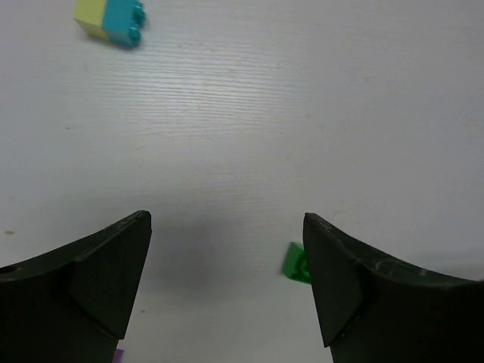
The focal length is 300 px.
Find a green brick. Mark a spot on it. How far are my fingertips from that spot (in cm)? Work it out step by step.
Where the fingertips would meet: pixel (225, 217), depth ≈ 14.9 cm
Green brick: pixel (295, 268), depth ≈ 27.9 cm
Ahead = object depth - fingertip depth = 27.9 - 14.9 = 13.0 cm
Right of the fingertips ≈ 6.1 cm
Down from the fingertips ≈ 6.3 cm
Distance = sqrt(ahead^2 + right^2 + down^2) = sqrt(13.0^2 + 6.1^2 + 6.3^2) = 15.7 cm
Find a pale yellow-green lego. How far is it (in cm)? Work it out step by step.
Pixel: (89, 17)
Edge pixels: (75, 20), (102, 20)
Span in pixels = 102 - 75 = 27 px
Actual span ≈ 1.9 cm
Depth = focal length * actual span / span in pixels = 300 * 1.9 / 27 = 21.1 cm
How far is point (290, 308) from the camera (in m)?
0.309
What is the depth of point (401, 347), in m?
0.064
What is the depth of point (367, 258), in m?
0.087
